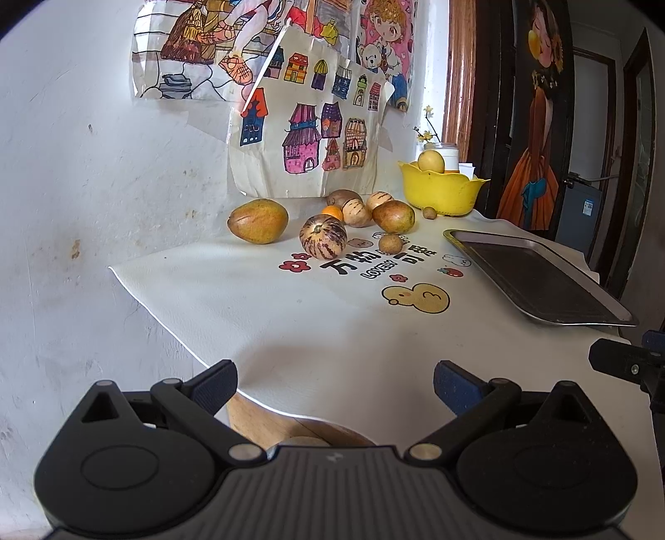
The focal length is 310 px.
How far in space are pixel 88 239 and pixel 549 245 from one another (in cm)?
79.3

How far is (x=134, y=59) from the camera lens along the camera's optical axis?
19.3 centimetres

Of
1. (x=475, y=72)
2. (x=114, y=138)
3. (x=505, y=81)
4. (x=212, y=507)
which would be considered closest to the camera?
(x=212, y=507)

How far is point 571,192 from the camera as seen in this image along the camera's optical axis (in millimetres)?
1426

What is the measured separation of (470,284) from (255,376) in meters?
0.249

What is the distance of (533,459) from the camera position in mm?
48

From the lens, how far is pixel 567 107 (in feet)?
3.283

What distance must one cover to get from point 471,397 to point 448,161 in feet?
2.036

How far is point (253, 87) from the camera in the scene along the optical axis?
0.319 m

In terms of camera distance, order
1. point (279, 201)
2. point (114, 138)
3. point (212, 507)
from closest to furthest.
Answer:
point (212, 507) < point (114, 138) < point (279, 201)

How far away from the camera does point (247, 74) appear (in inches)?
12.23

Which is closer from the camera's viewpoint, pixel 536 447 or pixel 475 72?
pixel 536 447

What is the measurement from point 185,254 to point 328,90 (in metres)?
0.341

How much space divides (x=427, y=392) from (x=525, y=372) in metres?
0.083

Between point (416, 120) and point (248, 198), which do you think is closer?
point (248, 198)

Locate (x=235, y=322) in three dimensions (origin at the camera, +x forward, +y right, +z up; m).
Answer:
(0.209, -0.071, -0.025)

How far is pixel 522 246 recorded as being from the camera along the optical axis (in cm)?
47.8

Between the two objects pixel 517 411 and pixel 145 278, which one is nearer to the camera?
pixel 517 411

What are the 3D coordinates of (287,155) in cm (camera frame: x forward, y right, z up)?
(41.9, -7.0, 19.3)

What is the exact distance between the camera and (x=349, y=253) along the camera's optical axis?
362 millimetres

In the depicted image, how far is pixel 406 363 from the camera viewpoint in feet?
0.612

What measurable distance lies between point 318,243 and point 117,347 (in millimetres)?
264

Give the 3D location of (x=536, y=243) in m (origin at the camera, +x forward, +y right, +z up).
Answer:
(0.468, 0.364, 0.079)
